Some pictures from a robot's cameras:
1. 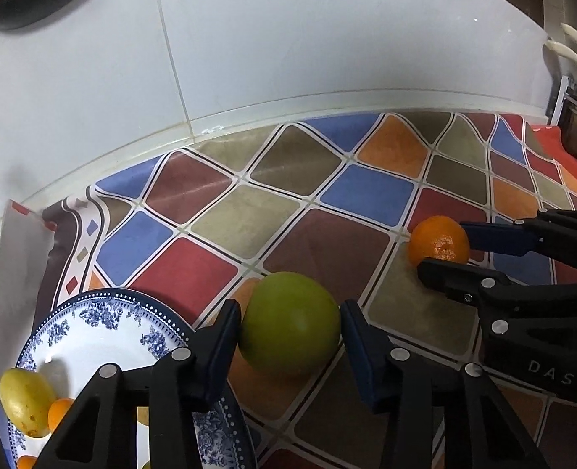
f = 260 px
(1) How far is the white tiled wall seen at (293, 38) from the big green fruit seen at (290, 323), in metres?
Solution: around 0.236 metres
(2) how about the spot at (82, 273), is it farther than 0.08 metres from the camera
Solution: yes
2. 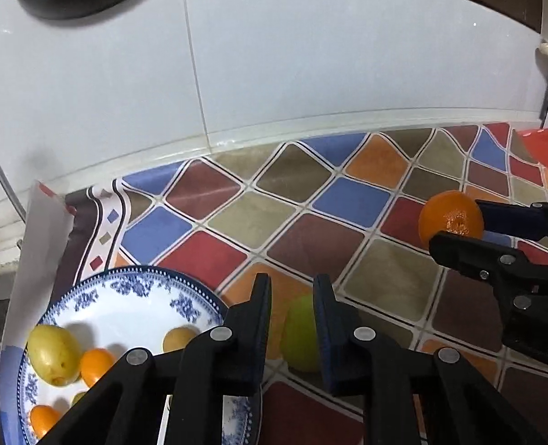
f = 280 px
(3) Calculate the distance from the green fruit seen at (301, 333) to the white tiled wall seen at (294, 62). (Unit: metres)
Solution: around 0.272 metres
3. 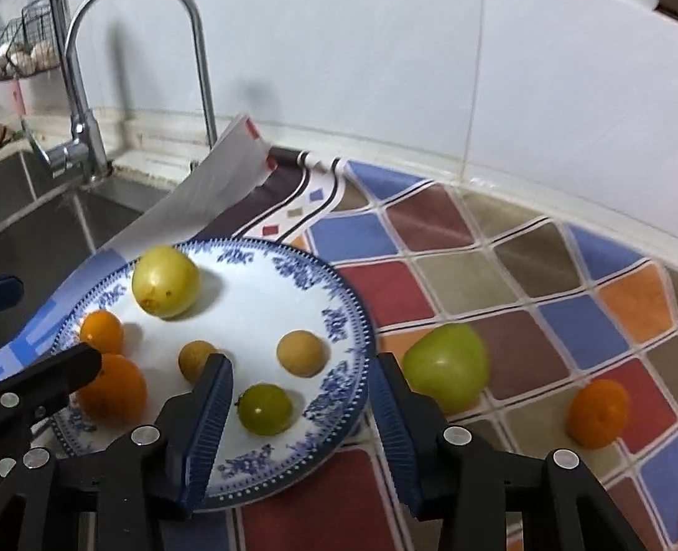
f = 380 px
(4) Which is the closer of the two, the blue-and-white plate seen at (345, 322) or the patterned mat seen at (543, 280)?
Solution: the blue-and-white plate
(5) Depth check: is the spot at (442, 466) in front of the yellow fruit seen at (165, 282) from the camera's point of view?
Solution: yes
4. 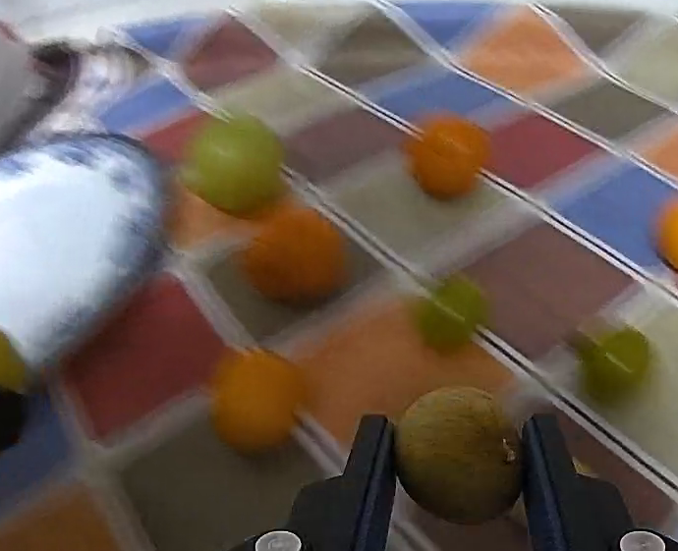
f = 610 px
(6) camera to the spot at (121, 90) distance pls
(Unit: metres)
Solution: around 0.445 metres
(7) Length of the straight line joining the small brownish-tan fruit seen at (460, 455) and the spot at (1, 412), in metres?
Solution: around 0.140 metres
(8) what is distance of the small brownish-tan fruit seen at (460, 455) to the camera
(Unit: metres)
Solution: around 0.103 metres
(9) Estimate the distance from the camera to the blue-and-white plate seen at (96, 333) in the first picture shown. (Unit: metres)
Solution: around 0.133 metres
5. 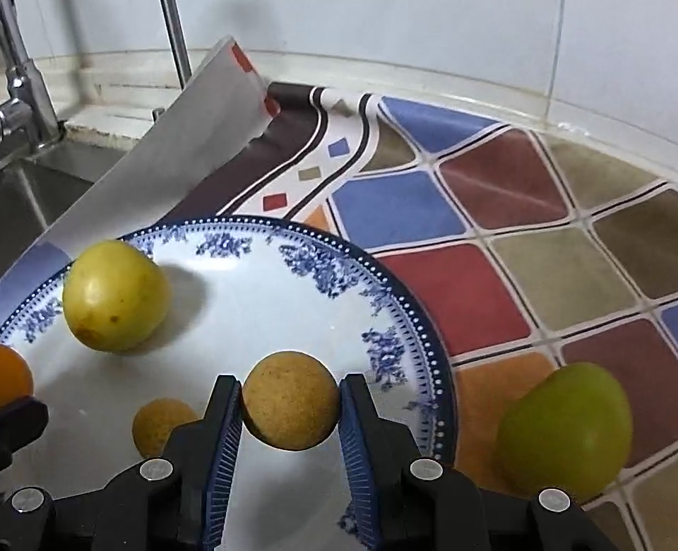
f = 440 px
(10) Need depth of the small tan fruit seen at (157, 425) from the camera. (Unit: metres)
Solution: around 0.135 metres
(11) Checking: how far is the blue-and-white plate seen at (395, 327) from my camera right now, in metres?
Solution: around 0.180 metres
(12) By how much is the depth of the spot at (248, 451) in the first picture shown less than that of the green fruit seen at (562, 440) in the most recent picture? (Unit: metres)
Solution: 0.031 metres
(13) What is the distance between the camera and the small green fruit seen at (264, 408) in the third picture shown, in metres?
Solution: around 0.184 metres
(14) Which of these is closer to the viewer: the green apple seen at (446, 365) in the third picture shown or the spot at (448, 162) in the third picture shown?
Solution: the green apple seen at (446, 365) in the third picture shown
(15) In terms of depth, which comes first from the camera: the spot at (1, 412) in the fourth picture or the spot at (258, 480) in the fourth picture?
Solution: the spot at (1, 412) in the fourth picture
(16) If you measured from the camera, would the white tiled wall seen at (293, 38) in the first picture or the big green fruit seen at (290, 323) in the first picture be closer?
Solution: the big green fruit
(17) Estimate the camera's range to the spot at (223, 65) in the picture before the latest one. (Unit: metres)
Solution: around 0.437 metres
